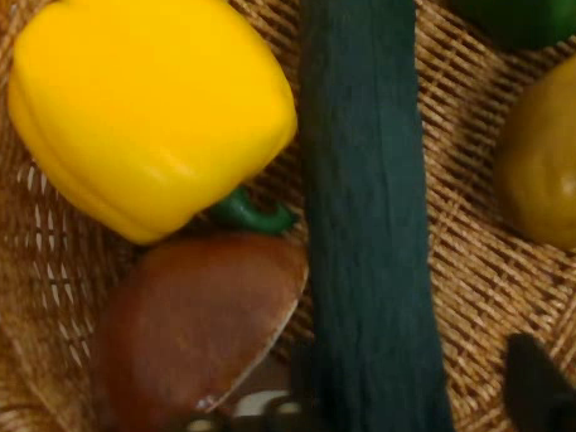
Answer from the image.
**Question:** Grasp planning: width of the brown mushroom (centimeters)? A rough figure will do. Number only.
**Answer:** 7

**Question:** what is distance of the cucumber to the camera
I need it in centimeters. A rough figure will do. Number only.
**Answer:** 22

